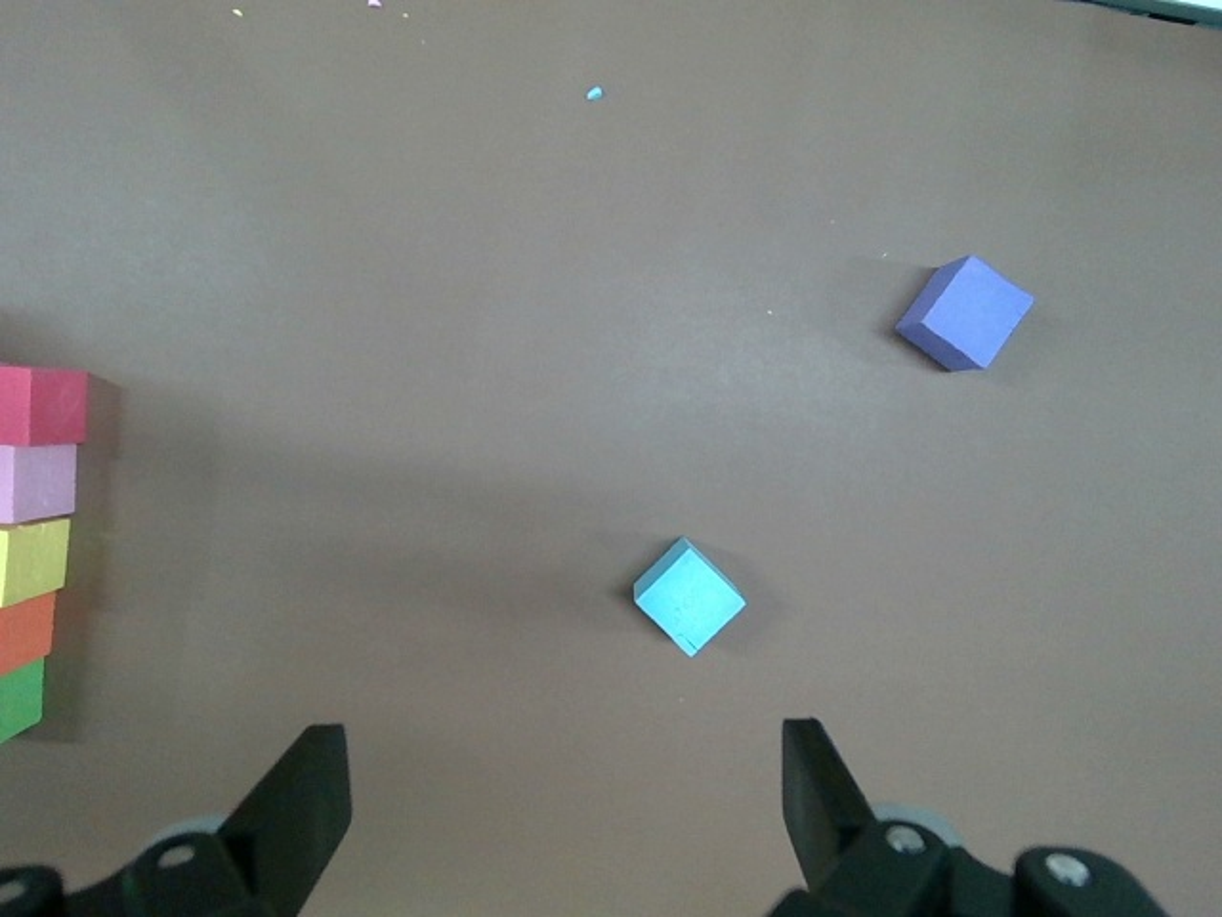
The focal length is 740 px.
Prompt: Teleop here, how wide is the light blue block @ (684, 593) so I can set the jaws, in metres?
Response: 0.071 m

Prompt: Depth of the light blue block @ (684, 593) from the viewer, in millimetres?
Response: 557 mm

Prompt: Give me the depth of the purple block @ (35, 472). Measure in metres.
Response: 0.568 m

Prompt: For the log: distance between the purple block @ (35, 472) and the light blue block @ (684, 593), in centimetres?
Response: 51.1 cm

